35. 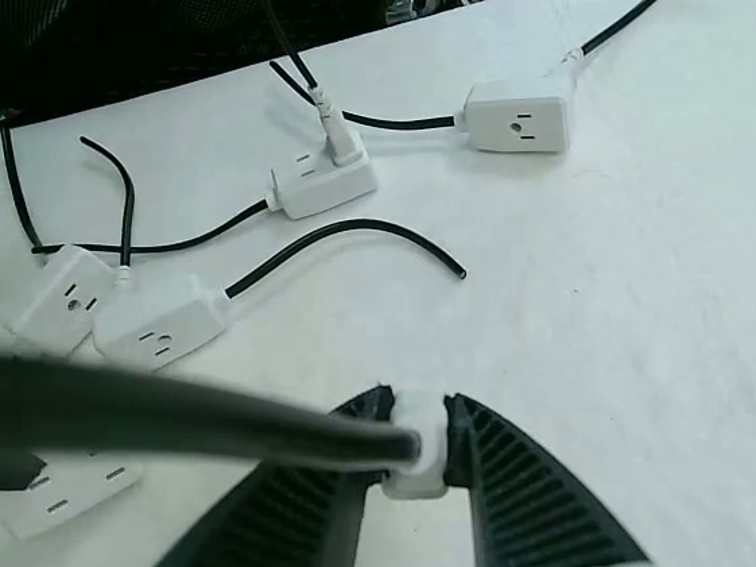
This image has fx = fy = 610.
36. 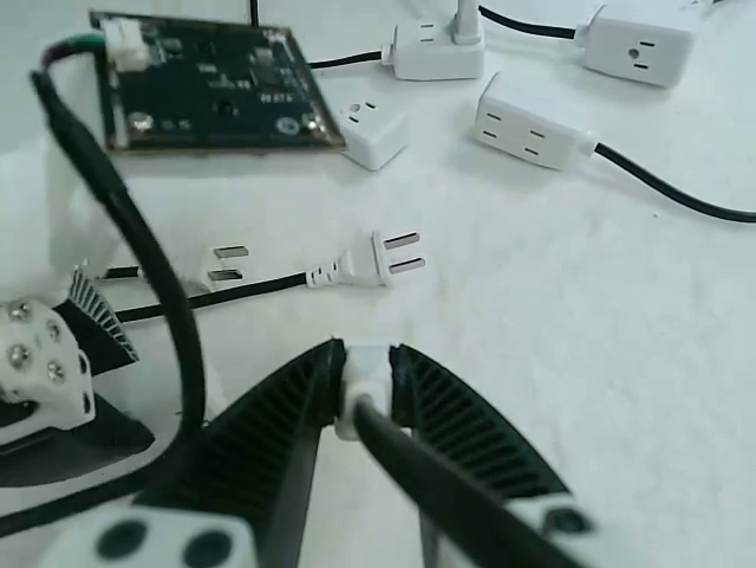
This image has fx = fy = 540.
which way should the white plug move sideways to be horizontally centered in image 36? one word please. left
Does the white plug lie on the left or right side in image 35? right
